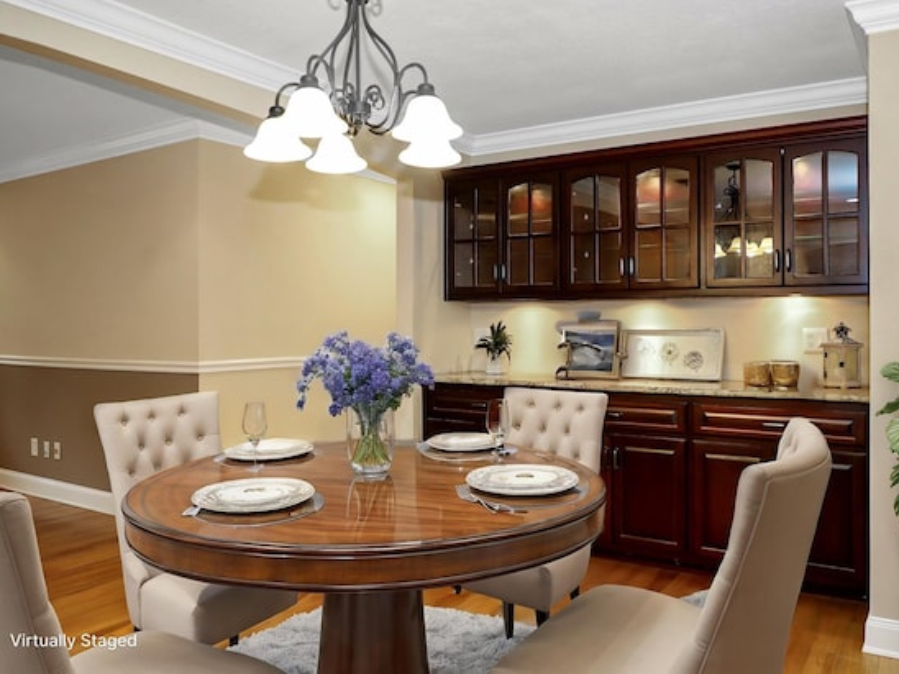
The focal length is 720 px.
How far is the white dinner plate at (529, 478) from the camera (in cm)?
190.9
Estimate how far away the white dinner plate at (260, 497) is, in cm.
173.8
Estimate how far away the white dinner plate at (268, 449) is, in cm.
231.4
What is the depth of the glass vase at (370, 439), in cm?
199.5
